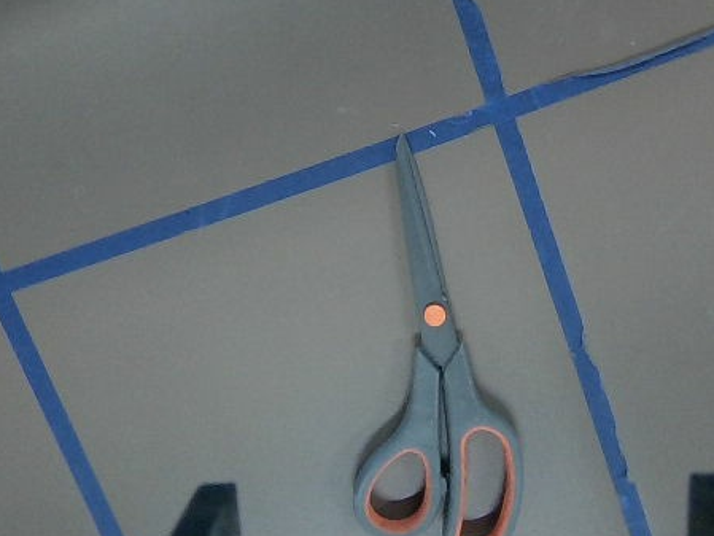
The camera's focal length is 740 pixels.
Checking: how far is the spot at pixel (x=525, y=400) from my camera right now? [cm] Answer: approximately 34.4cm
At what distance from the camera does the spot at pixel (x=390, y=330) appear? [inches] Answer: approximately 13.4in
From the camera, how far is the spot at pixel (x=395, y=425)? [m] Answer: approximately 0.350m
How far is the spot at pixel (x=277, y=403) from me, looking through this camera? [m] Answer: approximately 0.350m
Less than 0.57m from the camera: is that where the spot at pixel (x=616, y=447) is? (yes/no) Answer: yes
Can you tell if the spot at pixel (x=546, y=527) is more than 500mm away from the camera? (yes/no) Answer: no
